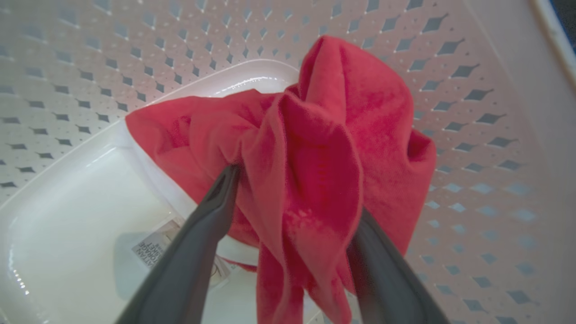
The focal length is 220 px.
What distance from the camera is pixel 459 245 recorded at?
0.118 m

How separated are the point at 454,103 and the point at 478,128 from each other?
0.050 feet

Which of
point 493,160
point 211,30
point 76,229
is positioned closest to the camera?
point 493,160

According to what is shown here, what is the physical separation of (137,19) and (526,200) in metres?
0.189

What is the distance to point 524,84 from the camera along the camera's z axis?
7.8 cm

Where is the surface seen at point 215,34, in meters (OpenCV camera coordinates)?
(-0.043, -0.071, 0.126)

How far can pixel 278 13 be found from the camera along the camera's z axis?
120mm

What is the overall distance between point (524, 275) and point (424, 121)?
8.3cm

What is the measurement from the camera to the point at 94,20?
0.266ft

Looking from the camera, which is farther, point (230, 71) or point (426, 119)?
point (230, 71)

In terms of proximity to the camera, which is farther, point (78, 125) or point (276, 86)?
point (276, 86)

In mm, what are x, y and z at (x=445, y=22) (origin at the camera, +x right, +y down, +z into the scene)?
(62, -53, 85)

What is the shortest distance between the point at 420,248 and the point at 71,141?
220 millimetres

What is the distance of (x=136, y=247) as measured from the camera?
0.155 meters

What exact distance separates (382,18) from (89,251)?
0.230 metres

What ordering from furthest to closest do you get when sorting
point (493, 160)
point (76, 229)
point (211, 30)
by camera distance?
point (76, 229) > point (211, 30) > point (493, 160)

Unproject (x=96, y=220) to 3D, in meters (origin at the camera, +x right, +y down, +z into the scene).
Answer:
(-0.136, 0.045, 0.148)

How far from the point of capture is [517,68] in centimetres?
7.7

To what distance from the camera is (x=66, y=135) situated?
0.116 metres

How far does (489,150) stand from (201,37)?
0.517 ft

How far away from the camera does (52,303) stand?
5.42 inches

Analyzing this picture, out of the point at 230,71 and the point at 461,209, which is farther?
the point at 230,71

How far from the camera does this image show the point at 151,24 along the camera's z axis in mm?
99
